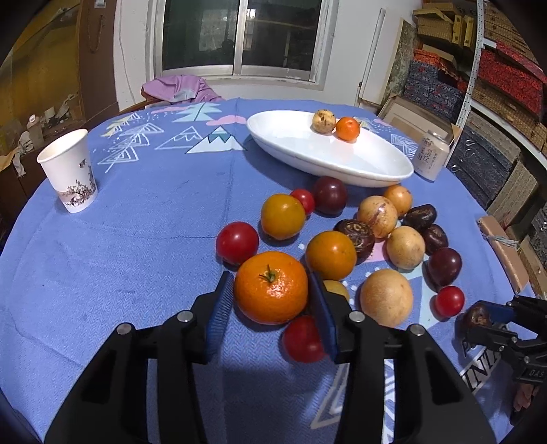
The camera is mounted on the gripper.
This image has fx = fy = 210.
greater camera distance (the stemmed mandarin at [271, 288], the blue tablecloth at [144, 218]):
The blue tablecloth.
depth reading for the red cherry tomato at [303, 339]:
100 mm.
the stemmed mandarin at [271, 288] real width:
42 mm.
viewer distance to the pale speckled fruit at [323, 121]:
340 mm.
